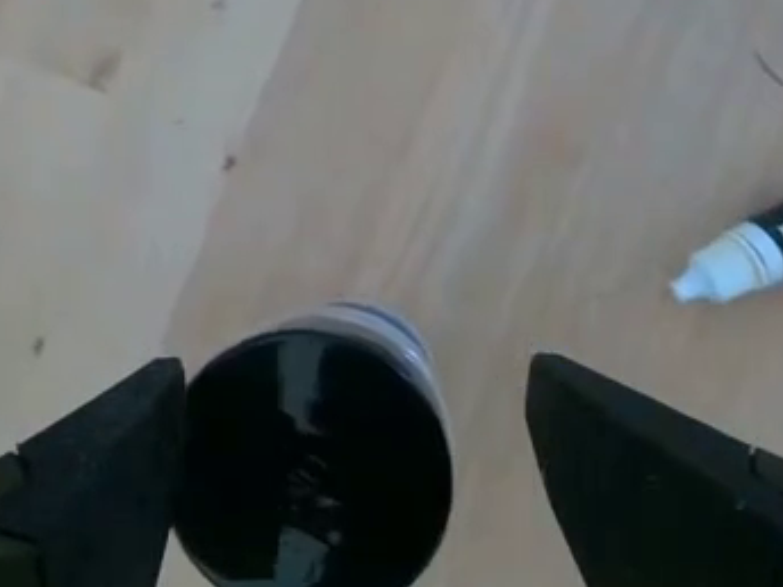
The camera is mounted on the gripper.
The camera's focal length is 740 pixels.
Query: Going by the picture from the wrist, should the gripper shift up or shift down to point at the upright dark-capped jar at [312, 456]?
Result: down
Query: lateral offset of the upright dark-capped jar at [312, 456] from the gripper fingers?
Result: left 0.006 meters
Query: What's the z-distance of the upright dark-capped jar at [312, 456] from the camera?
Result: 0.115 meters
